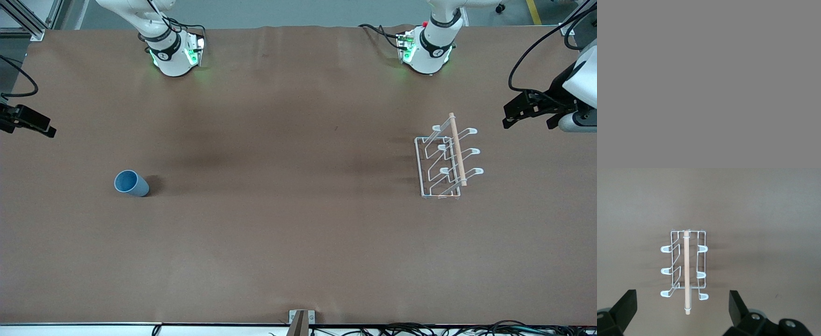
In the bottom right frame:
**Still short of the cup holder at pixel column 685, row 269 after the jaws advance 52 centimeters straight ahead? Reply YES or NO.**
NO.

